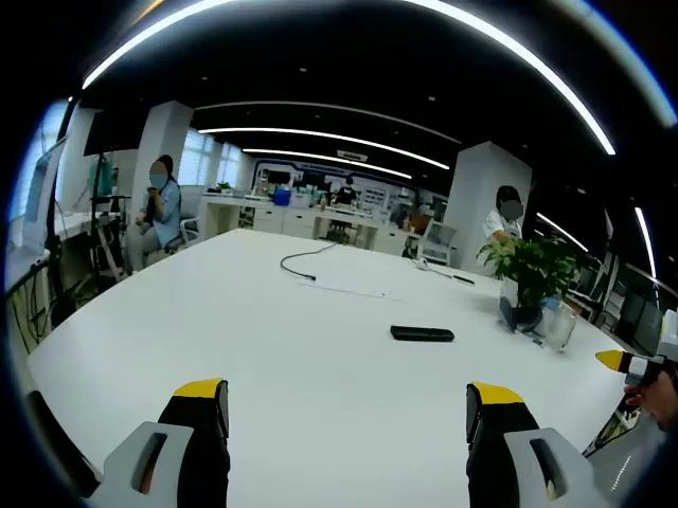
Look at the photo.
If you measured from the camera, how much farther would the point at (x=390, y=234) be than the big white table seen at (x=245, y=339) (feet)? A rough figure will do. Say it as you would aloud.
Eight feet.
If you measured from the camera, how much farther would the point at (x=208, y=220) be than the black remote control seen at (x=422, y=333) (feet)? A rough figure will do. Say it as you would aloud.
Seven feet.
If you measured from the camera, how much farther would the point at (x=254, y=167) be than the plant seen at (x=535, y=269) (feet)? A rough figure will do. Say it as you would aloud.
Thirteen feet.
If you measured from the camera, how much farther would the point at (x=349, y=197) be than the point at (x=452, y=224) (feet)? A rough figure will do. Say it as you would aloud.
Three feet.
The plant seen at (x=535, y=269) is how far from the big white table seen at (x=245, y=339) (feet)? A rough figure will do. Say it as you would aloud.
Three feet.
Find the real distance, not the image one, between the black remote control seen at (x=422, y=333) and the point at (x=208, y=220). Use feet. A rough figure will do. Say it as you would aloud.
Ten feet.
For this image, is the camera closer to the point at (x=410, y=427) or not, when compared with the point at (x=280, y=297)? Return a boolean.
True
